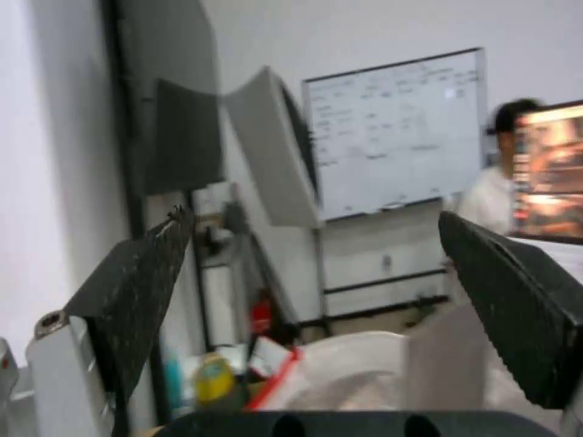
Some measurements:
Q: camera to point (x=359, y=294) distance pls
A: approximately 290.6 centimetres
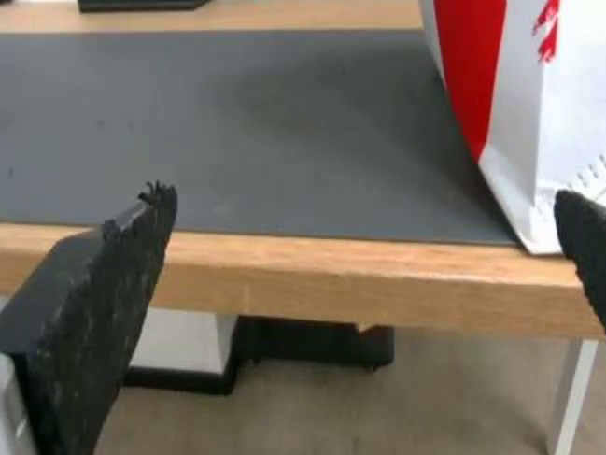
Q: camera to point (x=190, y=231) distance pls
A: approximately 26.7 centimetres
